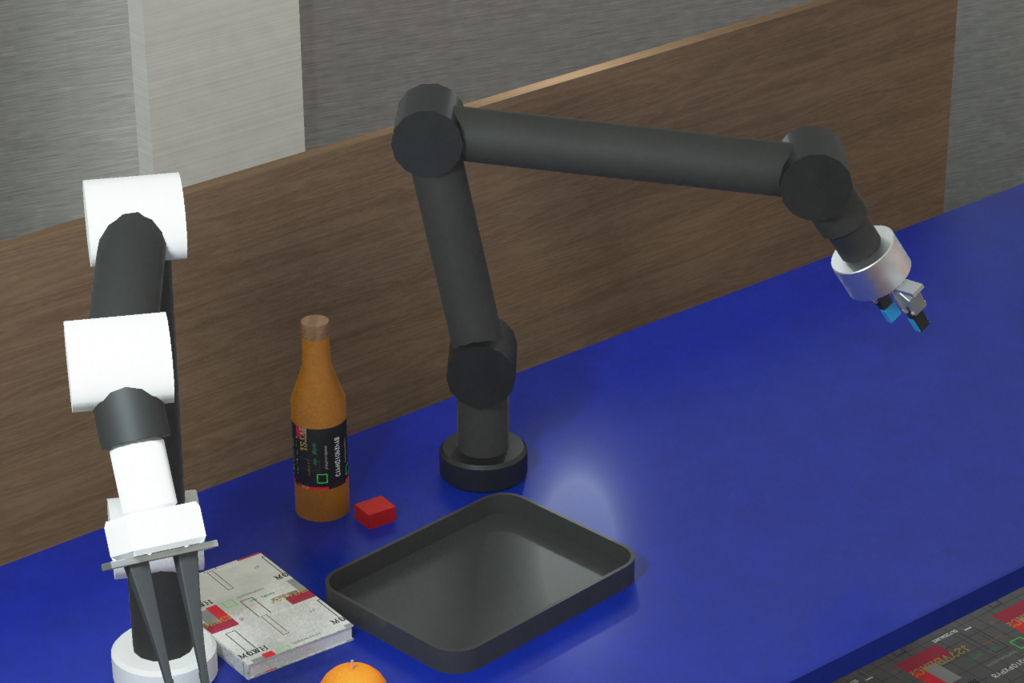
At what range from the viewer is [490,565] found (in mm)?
2903

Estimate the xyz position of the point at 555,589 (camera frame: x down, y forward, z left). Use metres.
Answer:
(0.261, 2.857, -0.046)

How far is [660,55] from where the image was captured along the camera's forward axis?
3577 millimetres

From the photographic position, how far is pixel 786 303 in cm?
349.7

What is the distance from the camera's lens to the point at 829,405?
323.8cm

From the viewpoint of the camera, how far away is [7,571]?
2.904 metres

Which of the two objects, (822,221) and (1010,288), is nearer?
(822,221)

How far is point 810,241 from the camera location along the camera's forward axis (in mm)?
3900

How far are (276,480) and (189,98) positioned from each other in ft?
5.937

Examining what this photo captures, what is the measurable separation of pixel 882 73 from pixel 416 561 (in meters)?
1.310

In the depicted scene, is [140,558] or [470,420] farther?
[470,420]

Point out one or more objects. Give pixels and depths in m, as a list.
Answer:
- tray (479, 581): 2.872 m
- block (375, 512): 2.978 m

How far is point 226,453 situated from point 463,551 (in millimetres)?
503

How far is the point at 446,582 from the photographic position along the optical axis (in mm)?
2871

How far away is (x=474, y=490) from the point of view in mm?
3047

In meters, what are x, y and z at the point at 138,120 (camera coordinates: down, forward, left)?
(-0.387, 4.762, 0.653)

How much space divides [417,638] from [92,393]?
570mm

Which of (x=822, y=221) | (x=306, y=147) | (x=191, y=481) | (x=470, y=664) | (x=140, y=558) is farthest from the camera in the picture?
(x=306, y=147)
